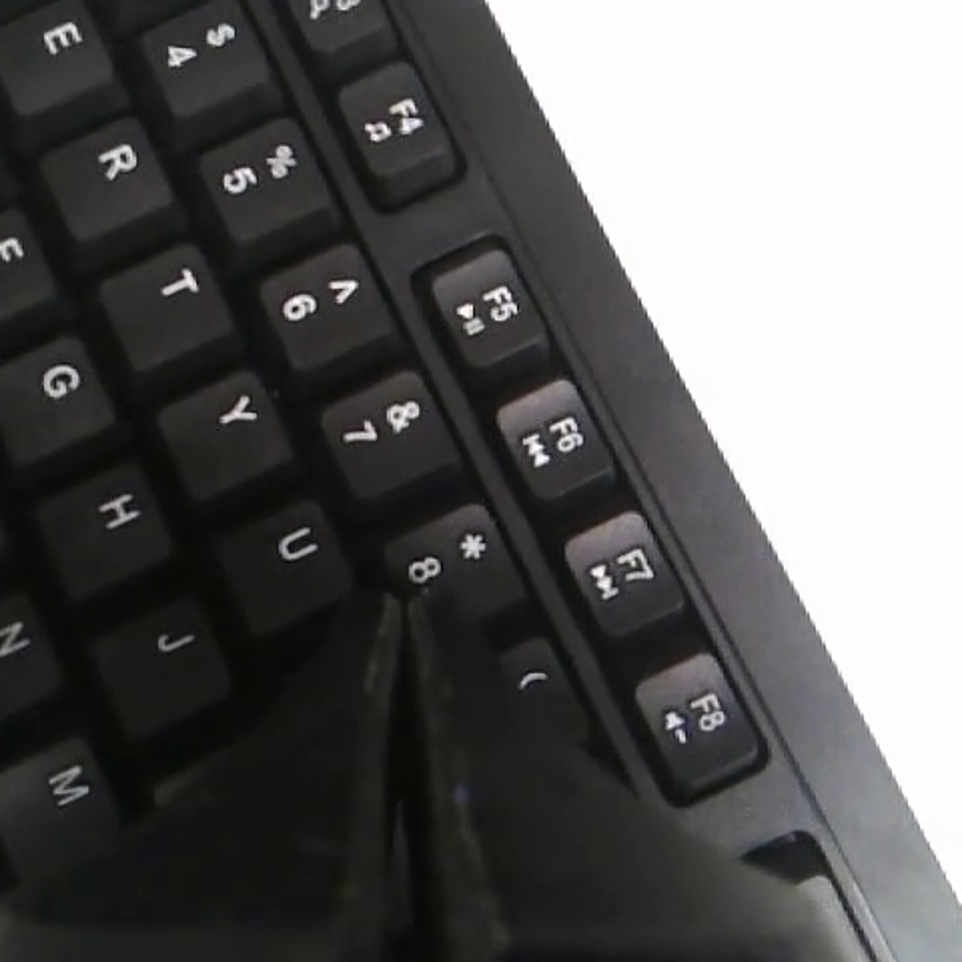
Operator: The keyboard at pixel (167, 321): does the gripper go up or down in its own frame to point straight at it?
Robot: Up.
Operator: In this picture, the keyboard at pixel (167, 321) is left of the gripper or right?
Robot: left
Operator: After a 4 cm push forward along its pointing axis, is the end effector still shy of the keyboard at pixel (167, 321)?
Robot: No.
